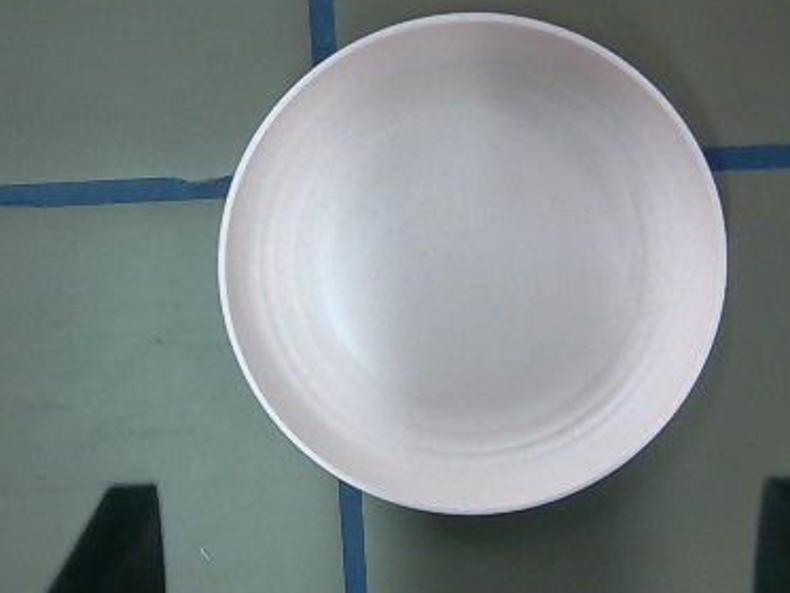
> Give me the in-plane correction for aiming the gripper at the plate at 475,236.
0.8 inches right / 0.1 inches up
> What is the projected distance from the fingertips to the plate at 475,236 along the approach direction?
approx. 10.1 inches
